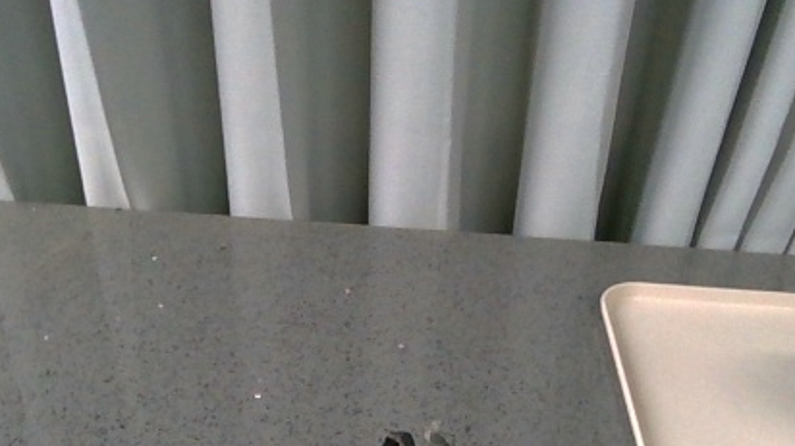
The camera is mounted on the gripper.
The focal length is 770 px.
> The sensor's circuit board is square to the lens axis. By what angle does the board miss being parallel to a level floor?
64°
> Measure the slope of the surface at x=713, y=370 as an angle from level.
0°
